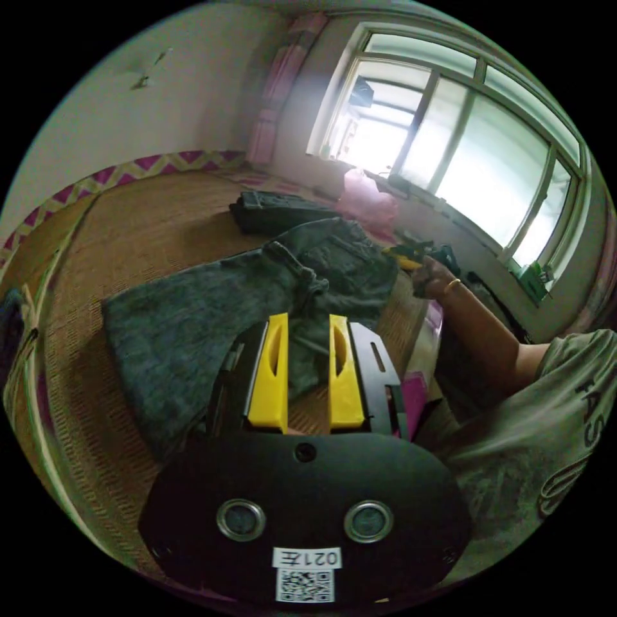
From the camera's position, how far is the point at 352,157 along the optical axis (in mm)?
1229

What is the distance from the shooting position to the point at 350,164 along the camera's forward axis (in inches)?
47.03

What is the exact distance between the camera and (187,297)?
27.2 cm

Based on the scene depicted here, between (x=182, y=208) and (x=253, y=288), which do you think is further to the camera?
(x=182, y=208)

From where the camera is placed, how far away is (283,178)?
1.450 m

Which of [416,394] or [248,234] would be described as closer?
[416,394]

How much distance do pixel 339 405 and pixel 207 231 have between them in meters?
0.624

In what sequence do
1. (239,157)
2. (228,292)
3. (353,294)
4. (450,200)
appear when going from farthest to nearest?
(239,157), (450,200), (353,294), (228,292)

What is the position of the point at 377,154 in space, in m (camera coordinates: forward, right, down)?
(1.126, 0.555, -1.335)

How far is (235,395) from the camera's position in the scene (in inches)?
2.70

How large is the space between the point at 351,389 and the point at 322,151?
185.2 cm

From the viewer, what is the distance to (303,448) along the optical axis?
0.050m

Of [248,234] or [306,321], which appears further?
[248,234]

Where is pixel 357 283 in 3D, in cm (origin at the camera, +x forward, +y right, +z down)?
(45.7, 11.6, -7.5)

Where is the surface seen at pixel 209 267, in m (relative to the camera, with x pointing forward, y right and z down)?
(0.326, -0.206, -0.092)

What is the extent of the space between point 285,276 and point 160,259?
0.334 meters

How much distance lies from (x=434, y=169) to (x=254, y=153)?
62.91 inches

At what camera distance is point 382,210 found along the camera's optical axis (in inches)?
36.31

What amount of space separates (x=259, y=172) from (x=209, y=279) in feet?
5.900

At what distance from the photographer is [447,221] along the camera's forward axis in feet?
3.366

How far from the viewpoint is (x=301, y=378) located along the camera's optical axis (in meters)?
0.261

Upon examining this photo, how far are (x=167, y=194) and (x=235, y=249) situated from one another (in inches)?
30.46

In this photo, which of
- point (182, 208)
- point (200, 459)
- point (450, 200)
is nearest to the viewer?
point (200, 459)
